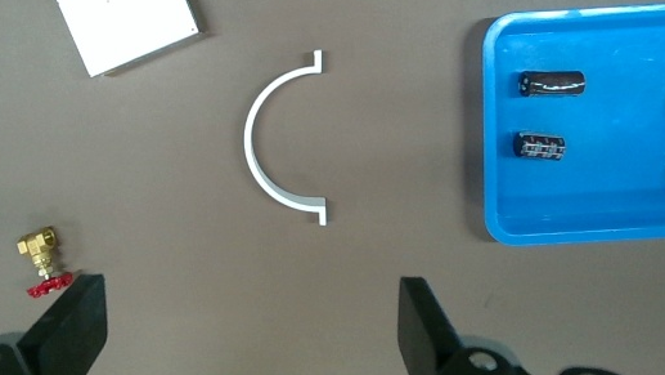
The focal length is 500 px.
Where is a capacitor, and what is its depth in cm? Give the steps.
Position in the image: (534, 83)
Endpoints: (519, 83), (584, 83)
Apparent span = 584 - 519 = 65 px
Actual span: about 6.9 cm
Depth = focal length * actual span / apparent span = 500 * 6.9 / 65 = 53.1 cm
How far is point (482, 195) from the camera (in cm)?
59.3
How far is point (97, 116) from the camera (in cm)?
58.7
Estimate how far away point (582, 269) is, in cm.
60.4
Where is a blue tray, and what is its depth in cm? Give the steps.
Position in the image: (609, 192)
Endpoints: (586, 9), (588, 239)
Apparent span = sqrt((588 - 586)^2 + (239 - 9)^2) = 230 px
Actual span: about 25.8 cm
Depth = focal length * actual span / apparent span = 500 * 25.8 / 230 = 56.1 cm
